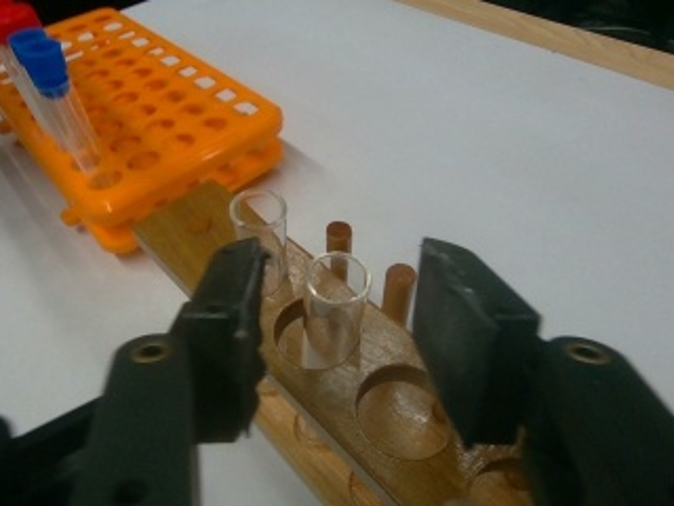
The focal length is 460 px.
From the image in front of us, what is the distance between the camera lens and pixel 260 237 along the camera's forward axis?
10.1 cm

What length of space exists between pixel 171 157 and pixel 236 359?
18.9 centimetres

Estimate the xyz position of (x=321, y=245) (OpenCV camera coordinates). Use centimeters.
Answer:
(-0.9, -0.4, 25.6)

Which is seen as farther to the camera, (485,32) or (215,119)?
(485,32)

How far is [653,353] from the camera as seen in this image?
0.699 feet

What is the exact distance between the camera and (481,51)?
39.6 cm

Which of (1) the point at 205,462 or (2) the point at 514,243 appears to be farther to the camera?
(2) the point at 514,243

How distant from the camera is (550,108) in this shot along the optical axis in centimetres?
33.9

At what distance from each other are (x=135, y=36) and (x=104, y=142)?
0.459ft

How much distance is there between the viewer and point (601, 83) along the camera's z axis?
0.358 metres

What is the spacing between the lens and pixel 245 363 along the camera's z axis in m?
0.077

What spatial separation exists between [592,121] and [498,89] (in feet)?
0.226

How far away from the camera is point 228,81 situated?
0.932 feet

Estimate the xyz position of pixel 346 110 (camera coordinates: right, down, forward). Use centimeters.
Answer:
(0.6, -10.6, 34.4)

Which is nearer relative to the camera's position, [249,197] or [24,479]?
[24,479]

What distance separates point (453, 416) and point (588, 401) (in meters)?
0.028

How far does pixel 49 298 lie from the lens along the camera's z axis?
23.3cm

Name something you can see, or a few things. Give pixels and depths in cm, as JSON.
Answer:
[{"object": "wooden rack", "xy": [344, 380], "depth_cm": 11.3}]
